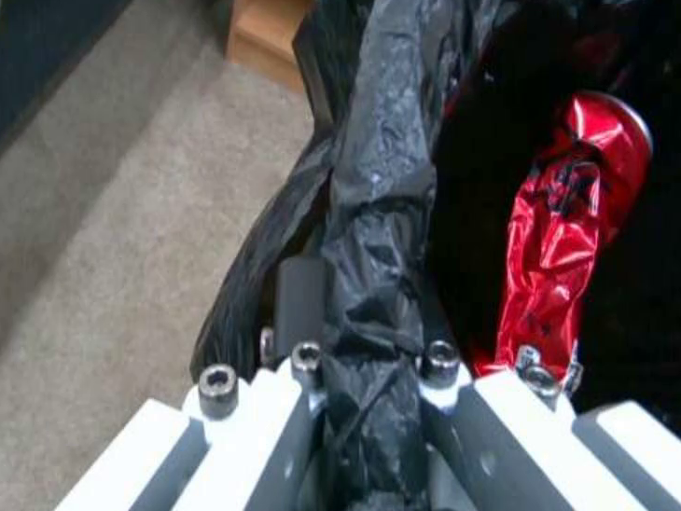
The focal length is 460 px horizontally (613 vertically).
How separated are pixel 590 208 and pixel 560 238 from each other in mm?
16

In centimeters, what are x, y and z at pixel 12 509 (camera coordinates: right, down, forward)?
(-36.3, 21.1, 47.3)

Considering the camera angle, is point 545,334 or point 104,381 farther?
point 104,381

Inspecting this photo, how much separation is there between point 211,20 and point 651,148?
3.236 ft

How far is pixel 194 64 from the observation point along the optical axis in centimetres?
92.3

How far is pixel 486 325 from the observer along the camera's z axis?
231 millimetres

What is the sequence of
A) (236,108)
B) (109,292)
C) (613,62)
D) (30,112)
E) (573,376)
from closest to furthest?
(613,62) → (573,376) → (109,292) → (30,112) → (236,108)

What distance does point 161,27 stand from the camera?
36.90 inches

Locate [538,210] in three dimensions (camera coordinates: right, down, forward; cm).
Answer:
(9.0, -1.6, 21.8)

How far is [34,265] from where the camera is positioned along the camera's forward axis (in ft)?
1.981

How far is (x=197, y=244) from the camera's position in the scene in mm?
726

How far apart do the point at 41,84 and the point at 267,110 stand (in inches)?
19.19

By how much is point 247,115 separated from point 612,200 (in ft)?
2.603

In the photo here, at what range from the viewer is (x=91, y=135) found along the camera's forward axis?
742mm

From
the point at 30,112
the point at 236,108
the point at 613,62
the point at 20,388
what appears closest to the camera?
the point at 613,62

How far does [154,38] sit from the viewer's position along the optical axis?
91.3cm

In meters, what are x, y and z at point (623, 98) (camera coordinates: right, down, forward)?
(0.121, -0.051, 0.206)

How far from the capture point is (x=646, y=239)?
0.215m

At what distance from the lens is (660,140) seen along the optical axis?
0.205 metres

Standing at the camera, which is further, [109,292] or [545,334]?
[109,292]

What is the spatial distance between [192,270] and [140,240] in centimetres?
8.9

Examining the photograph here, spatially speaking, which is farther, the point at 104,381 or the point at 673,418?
the point at 104,381

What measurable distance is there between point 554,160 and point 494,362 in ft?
0.243
